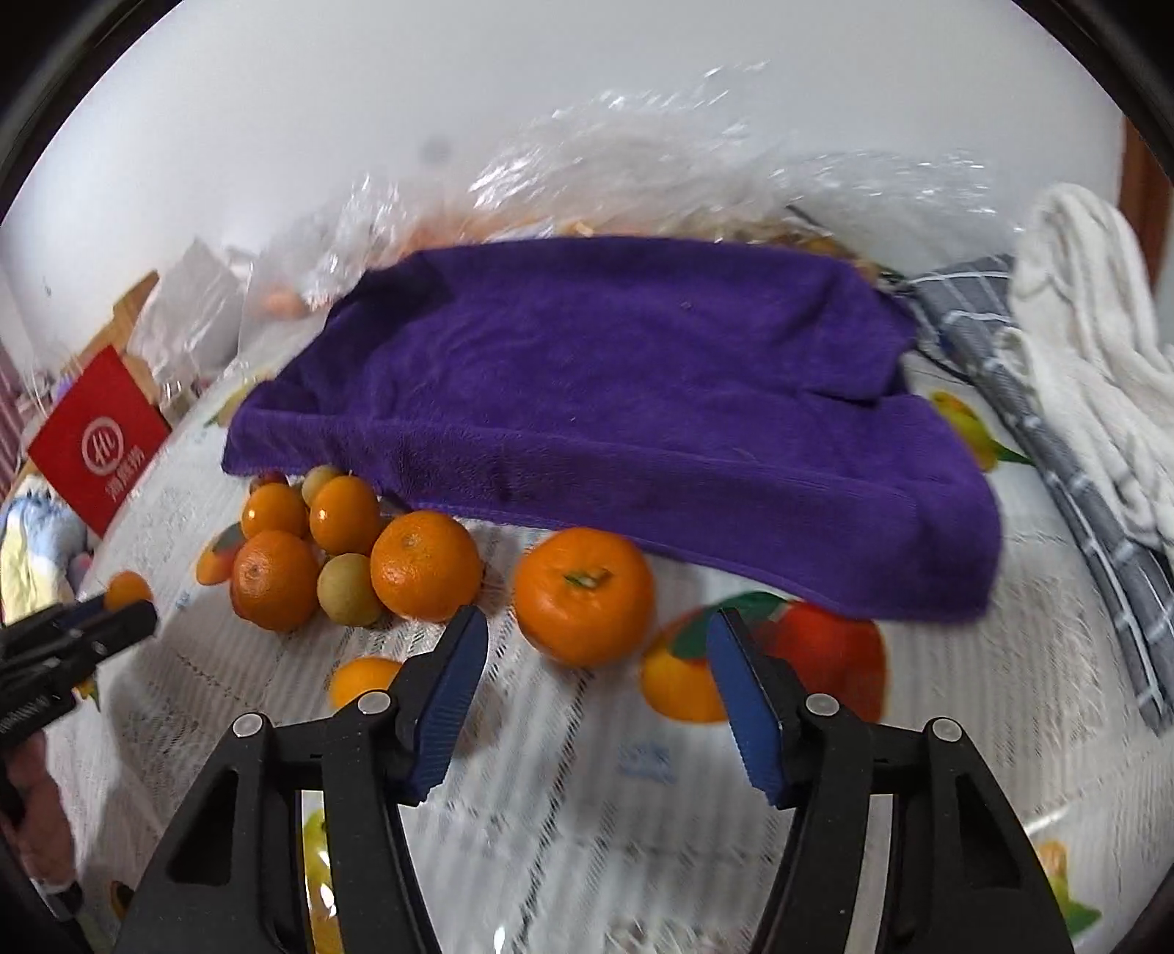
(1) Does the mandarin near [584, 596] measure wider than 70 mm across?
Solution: nope
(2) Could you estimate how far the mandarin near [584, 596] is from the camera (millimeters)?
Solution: 118 mm
